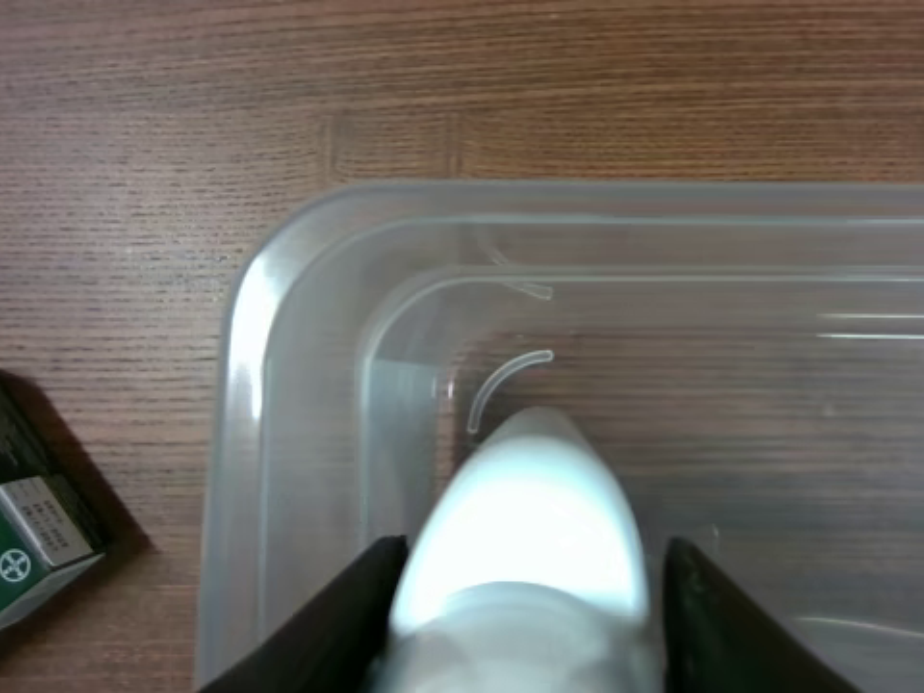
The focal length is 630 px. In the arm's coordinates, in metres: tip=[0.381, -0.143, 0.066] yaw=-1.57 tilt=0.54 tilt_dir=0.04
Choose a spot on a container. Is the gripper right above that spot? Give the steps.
Container: pixel (840, 359)
Where the gripper would land: (545, 494)
Gap right in the picture ≈ 0.081 m
Gap up in the picture ≈ 0.038 m
Picture right, in the arm's axes = (cos(yaw), sin(yaw)) = (cos(-1.57), sin(-1.57)) = (0.001, -1.000)
Picture up, in the arm's axes = (-sin(yaw), cos(yaw)) = (1.000, 0.001)
Move = gap right × picture right + gap up × picture up = 0.081 × (0.001, -1.000) + 0.038 × (1.000, 0.001) = (0.038, -0.081) m
Goal = tip + move = (0.381, -0.143) + (0.038, -0.081) = (0.419, -0.224) m
Length of the move = √(0.038² + (-0.081)²) = 0.089 m
Lined up (within 0.02 m)? 0.089 ≥ 0.02, so no
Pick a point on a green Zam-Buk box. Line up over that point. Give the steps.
Green Zam-Buk box: pixel (10, 530)
Where the gripper would land: (545, 494)
Gap right in the picture ≈ -0.130 m
Gap up in the picture ≈ -0.008 m
Picture right, in the arm's axes = (cos(yaw), sin(yaw)) = (cos(-1.57), sin(-1.57)) = (0.001, -1.000)
Picture up, in the arm's axes = (-sin(yaw), cos(yaw)) = (1.000, 0.001)
Move = gap right × picture right + gap up × picture up = -0.130 × (0.001, -1.000) + (-0.008) × (1.000, 0.001) = (-0.008, 0.130) m
Goal = tip + move = (0.381, -0.143) + (-0.008, 0.130) = (0.373, -0.013) m
Length of the move = √((-0.008)² + 0.130²) = 0.130 m
Already lined up (within 0.02 m)? 0.130 ≥ 0.02, so no
